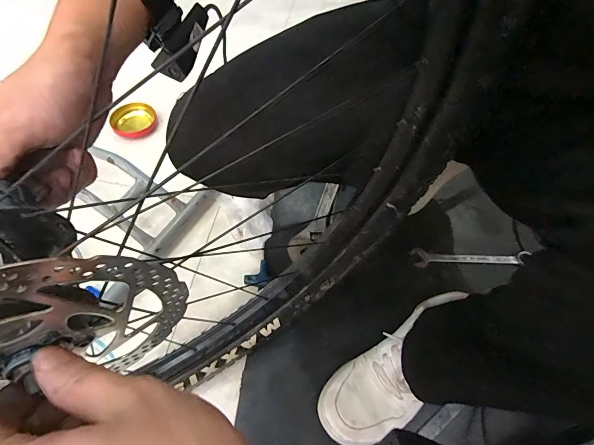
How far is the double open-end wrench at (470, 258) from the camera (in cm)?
62.6
